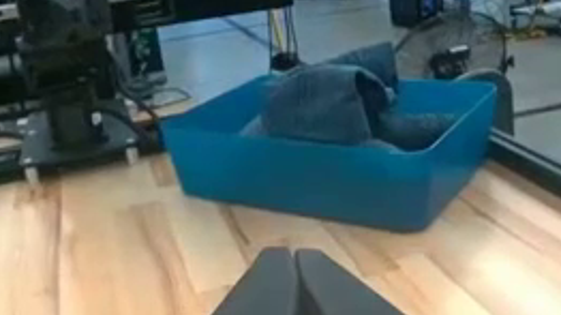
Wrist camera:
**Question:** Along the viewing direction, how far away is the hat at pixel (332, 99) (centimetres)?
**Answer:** 54.6

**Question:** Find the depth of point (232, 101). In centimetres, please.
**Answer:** 68.8

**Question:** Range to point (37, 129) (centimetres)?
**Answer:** 80.4

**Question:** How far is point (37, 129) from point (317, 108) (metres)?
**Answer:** 0.405

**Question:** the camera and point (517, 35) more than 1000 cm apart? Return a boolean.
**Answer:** False

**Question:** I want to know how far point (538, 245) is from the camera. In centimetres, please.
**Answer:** 49.2

